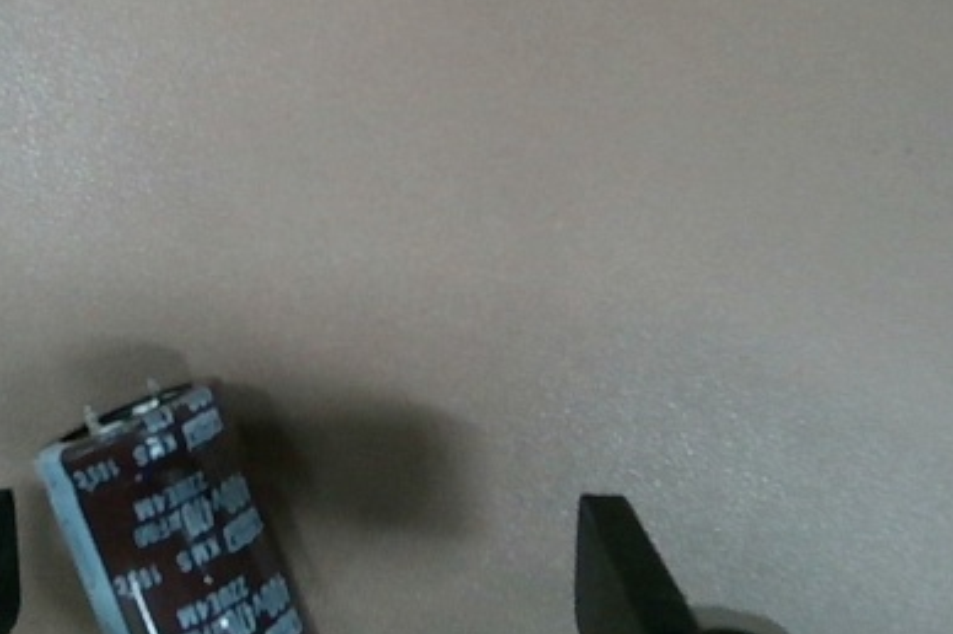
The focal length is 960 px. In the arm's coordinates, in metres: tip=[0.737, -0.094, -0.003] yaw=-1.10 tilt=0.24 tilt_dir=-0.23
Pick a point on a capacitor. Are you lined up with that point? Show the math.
Capacitor: at (182, 559)
Spot straight below the gripper: (296, 547)
Error right in the picture ~ -0.019 m
Error up in the picture ~ 0.007 m
Picture right, in the arm's axes = (cos(yaw), sin(yaw)) = (cos(-1.10), sin(-1.10)) = (0.454, -0.891)
Picture up, in the arm's axes = (-sin(yaw), cos(yaw)) = (0.891, 0.454)
Move = error right * picture right + error up * picture up = -0.019 * (0.454, -0.891) + 0.007 * (0.891, 0.454) = (-0.002, 0.020) m
New position = tip + move = (0.737, -0.094) + (-0.002, 0.020) = (0.735, -0.074) m
Length of the move = sqrt((-0.002)**2 + 0.020**2) = 0.02010 m
Lined up (within 0.02 m)? 0.02010 >= 0.02, so no
